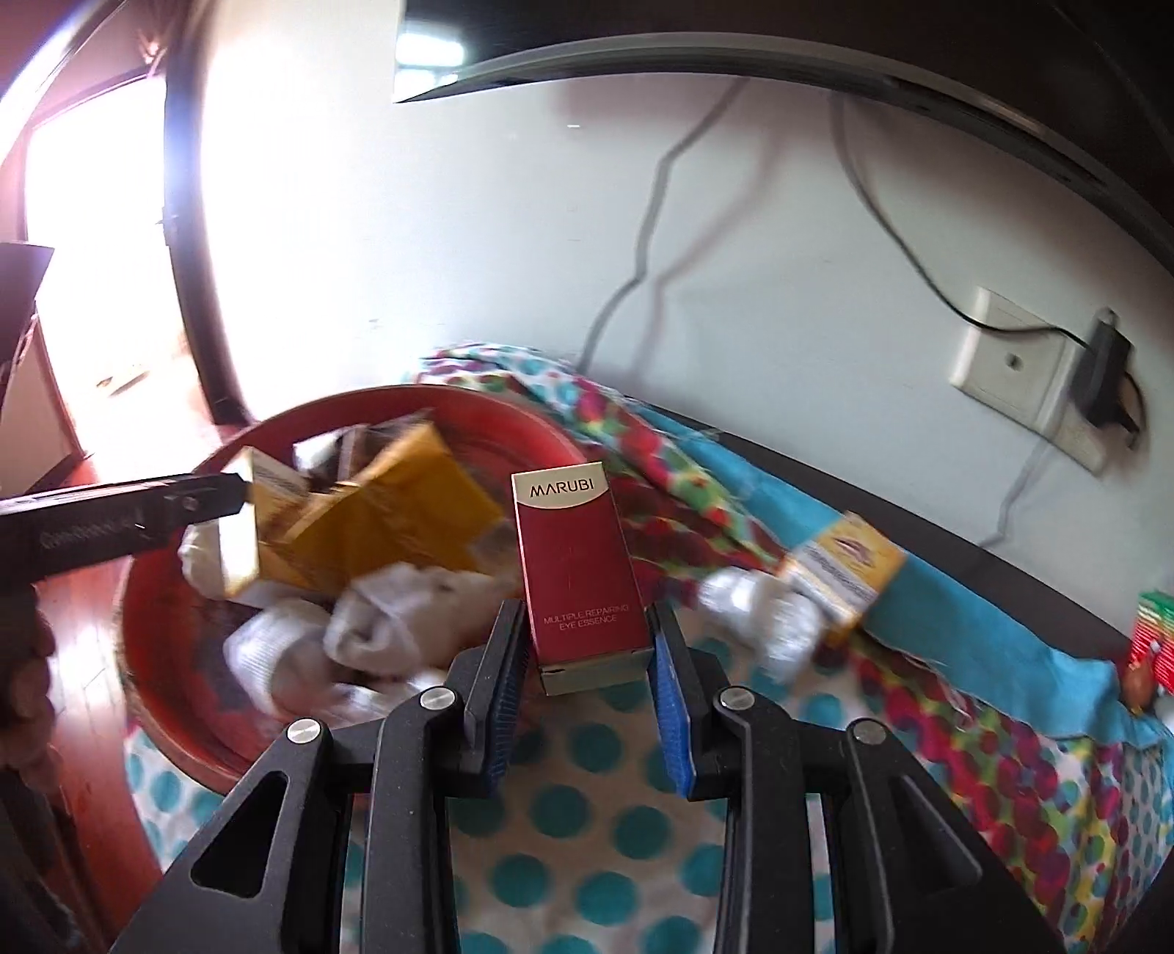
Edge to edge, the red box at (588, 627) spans 2.7 cm.
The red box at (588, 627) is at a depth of 10.3 cm.
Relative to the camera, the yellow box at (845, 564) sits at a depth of 22.4 cm.
